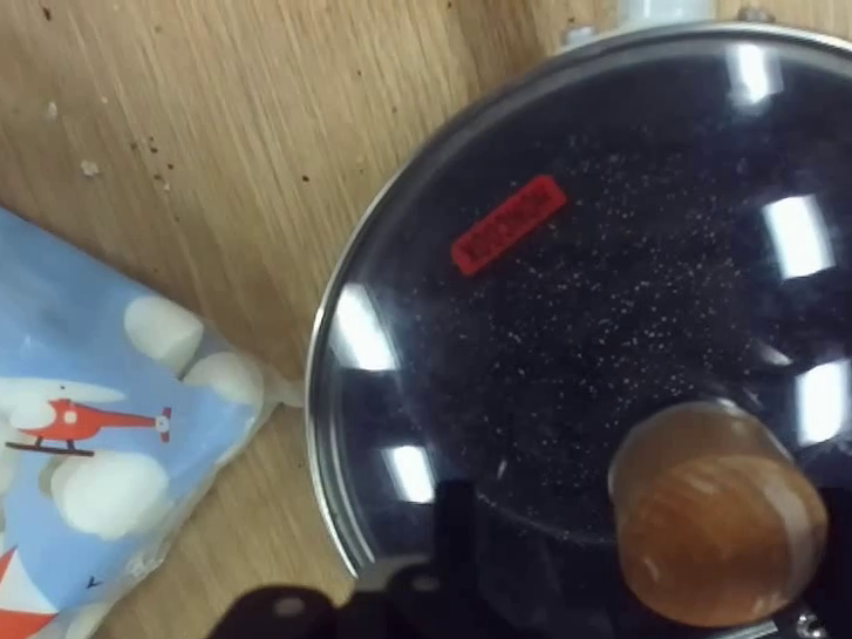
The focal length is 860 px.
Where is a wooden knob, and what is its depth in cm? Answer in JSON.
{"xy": [721, 534], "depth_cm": 14.0}
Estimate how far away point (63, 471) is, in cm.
22.8
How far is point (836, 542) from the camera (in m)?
0.147
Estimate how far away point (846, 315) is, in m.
0.184
